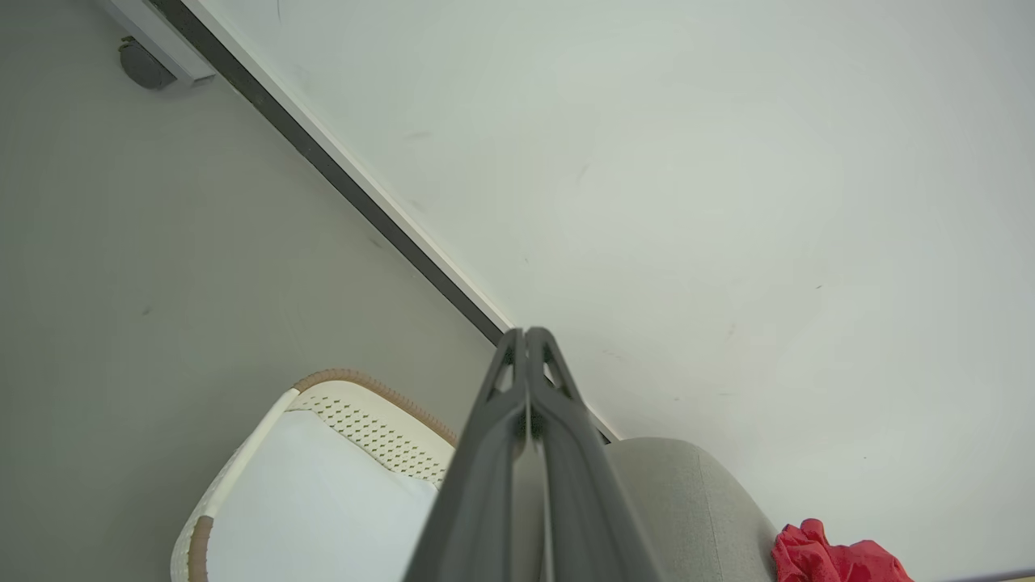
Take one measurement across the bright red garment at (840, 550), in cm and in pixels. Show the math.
True size ~ 14.4 cm
Edges: (772, 550), (884, 550)
Size in the image = 884 - 772 = 112 px
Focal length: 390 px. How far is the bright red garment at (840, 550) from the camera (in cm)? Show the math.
Distance = focal length * true size / size in the image = 390 * 14.4 / 112 = 50.1 cm
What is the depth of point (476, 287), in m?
0.800
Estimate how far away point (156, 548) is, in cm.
34.0
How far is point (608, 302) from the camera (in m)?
0.771
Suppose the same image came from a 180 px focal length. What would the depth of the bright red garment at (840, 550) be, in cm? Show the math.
Distance = focal length * true size / size in the image = 180 * 14.4 / 112 = 23.1 cm
